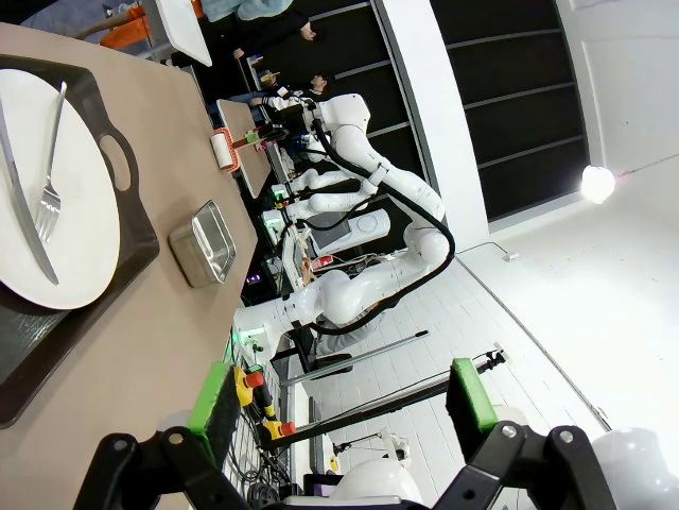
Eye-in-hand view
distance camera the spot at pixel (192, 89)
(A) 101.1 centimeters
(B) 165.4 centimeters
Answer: A
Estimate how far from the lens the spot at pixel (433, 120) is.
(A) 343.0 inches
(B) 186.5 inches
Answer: B
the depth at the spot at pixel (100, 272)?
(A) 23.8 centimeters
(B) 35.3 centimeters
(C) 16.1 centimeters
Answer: B
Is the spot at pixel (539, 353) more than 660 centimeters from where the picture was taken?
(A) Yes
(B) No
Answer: B
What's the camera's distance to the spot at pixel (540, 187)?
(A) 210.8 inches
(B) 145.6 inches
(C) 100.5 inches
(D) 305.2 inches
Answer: A
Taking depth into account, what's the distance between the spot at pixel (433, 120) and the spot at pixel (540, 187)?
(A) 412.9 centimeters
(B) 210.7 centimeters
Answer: B
